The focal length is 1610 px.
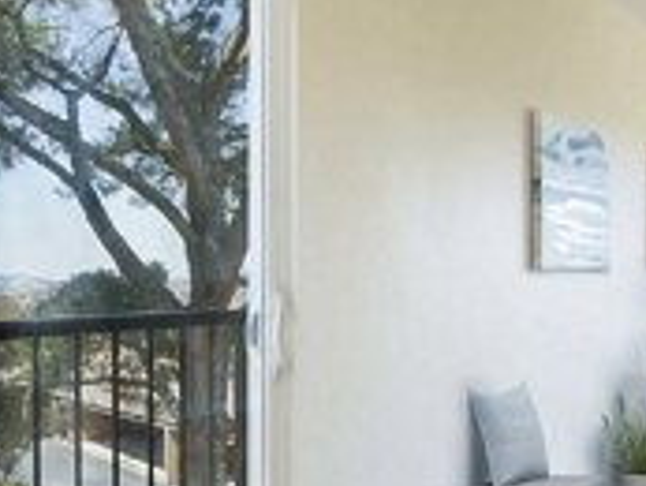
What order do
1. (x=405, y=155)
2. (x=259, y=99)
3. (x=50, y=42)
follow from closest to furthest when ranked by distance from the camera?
(x=50, y=42) → (x=259, y=99) → (x=405, y=155)

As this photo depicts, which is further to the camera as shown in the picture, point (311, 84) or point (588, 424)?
point (588, 424)

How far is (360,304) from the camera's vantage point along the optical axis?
4328 mm

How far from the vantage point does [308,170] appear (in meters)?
4.00

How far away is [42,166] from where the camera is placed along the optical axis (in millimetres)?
3043

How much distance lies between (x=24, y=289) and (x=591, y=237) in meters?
4.06

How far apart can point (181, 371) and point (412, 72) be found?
151 cm

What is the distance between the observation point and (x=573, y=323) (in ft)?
21.2

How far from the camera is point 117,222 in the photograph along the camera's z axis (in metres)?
3.29

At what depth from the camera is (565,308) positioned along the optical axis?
6.37 meters

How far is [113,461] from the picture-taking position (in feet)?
10.9

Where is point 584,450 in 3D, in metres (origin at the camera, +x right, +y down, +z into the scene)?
(1.08, 0.85, 6.54)

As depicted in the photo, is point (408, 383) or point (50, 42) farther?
point (408, 383)

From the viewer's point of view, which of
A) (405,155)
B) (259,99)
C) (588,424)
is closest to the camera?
(259,99)

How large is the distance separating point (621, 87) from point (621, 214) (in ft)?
1.91

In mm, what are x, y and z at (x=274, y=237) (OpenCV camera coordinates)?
(-112, -13, 3865)

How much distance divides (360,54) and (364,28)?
0.26 feet

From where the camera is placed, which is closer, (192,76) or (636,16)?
(192,76)

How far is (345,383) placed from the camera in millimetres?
4235

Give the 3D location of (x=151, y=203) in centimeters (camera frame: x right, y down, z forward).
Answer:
(-35, -8, 341)

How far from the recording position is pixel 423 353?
4808 millimetres

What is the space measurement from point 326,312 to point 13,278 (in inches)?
51.0

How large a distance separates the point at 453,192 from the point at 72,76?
2.14m
